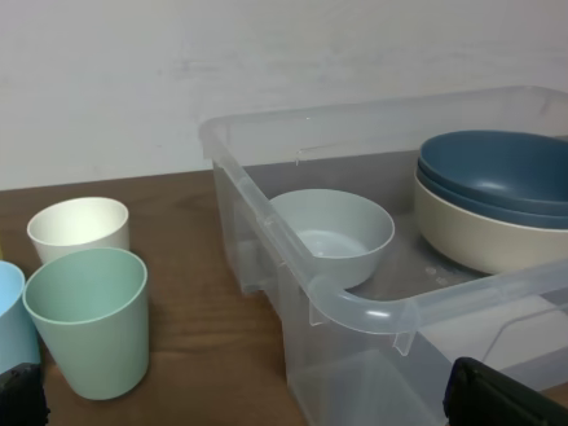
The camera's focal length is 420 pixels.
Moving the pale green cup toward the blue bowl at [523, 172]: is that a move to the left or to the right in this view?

Right.

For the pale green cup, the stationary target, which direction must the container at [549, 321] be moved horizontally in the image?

Left.

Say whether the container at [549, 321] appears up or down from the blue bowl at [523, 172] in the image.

Down.

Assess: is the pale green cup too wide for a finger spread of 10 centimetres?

No.

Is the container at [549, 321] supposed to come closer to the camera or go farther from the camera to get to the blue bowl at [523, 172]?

Farther.

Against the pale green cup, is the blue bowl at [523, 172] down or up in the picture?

Up.

